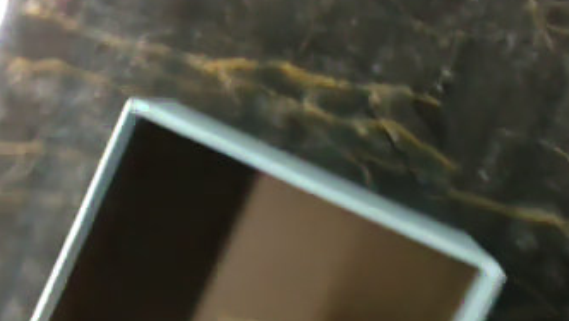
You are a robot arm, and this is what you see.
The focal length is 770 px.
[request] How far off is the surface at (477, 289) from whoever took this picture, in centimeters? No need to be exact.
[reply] about 27 cm
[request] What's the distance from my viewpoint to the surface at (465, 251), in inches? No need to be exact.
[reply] about 11 in
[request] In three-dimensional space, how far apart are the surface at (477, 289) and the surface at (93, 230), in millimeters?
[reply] about 148 mm
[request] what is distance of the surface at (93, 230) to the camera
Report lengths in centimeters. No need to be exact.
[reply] about 30 cm
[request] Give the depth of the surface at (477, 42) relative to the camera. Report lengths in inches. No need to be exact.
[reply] about 13 in
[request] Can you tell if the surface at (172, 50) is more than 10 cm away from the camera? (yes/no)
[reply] yes
